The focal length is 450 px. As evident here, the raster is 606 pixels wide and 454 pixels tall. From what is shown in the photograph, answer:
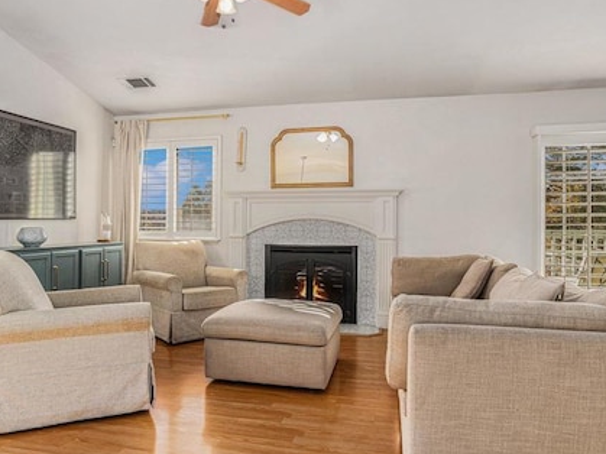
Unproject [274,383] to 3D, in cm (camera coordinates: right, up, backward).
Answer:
(-19, -99, -282)

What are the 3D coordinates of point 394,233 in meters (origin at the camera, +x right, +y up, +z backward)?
(0.94, -0.07, -4.69)

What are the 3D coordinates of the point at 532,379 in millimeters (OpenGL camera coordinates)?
(719, -479, -1435)

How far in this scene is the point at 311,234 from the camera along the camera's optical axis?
491 cm

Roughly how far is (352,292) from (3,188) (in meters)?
3.44

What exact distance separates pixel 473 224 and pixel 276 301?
2.33 metres

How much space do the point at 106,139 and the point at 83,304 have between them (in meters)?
3.09

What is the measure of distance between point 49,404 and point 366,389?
181 cm

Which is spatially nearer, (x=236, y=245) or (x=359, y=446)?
(x=359, y=446)

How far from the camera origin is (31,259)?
3.56 m

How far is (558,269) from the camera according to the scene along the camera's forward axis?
446cm

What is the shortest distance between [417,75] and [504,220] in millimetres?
1662

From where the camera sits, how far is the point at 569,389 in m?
1.41

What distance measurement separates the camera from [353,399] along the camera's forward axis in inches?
106

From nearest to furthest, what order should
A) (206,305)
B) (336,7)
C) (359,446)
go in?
(359,446), (336,7), (206,305)

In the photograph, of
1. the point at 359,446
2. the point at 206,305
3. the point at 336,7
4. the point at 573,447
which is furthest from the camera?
the point at 206,305

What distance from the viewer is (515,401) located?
144 centimetres

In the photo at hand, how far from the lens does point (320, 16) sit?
3.47 m

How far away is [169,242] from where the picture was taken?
491 cm

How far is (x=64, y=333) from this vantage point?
222 centimetres

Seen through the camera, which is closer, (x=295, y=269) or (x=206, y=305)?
(x=206, y=305)

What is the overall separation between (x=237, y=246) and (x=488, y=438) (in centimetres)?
385

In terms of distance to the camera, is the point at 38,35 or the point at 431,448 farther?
the point at 38,35
